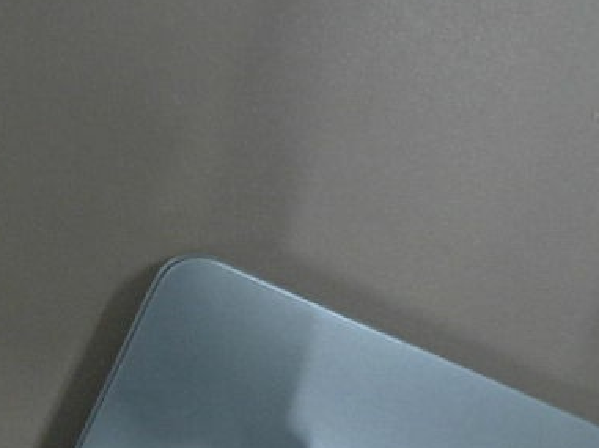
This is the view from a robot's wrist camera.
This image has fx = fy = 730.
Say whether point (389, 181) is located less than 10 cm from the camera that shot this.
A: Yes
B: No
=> B
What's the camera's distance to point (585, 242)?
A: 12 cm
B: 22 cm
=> B
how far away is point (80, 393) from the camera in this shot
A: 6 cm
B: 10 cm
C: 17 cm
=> C
